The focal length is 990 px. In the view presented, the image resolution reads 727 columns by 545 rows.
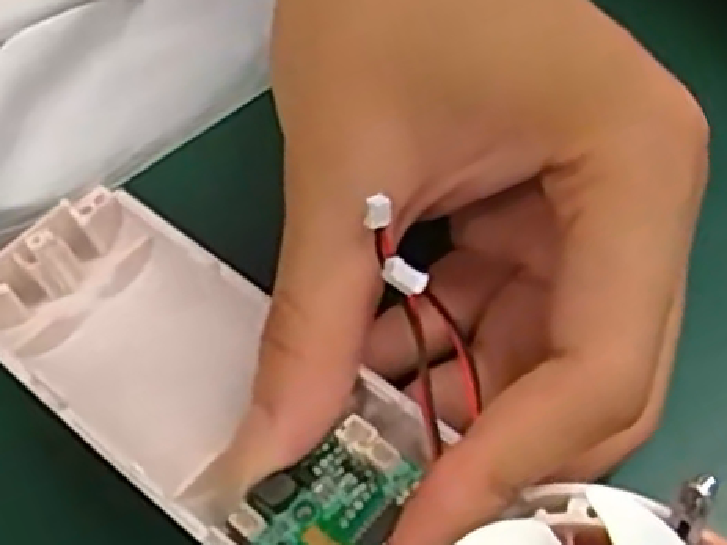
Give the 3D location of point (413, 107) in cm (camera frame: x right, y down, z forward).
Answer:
(0.9, -2.8, 17.0)

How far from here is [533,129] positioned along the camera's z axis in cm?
16.2

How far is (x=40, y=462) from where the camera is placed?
20.2 cm

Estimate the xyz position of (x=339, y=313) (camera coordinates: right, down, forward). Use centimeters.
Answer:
(-0.4, 0.7, 17.6)

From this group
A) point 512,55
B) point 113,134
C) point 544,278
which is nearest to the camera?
point 512,55

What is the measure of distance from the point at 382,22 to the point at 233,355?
69 millimetres

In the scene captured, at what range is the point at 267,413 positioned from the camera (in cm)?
17.6

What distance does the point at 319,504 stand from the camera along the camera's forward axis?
17.6 centimetres

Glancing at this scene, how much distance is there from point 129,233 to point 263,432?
0.068 m

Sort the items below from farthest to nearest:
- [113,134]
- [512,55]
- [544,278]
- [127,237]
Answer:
[113,134] → [127,237] → [544,278] → [512,55]

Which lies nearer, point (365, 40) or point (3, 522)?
point (365, 40)

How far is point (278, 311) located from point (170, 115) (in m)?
0.197

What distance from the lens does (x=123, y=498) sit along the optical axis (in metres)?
0.196

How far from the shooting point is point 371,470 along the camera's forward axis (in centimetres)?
17.6

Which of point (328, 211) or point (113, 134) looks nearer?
point (328, 211)

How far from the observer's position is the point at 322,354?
0.574 feet

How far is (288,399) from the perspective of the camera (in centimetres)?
17.4

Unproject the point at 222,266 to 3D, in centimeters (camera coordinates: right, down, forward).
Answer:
(-2.8, -0.1, 20.6)

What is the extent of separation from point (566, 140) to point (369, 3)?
4.5 cm

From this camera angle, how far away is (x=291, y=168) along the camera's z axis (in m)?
0.184

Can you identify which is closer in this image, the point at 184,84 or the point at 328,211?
the point at 328,211

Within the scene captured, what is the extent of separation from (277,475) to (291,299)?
0.101ft

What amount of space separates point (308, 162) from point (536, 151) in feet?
0.138
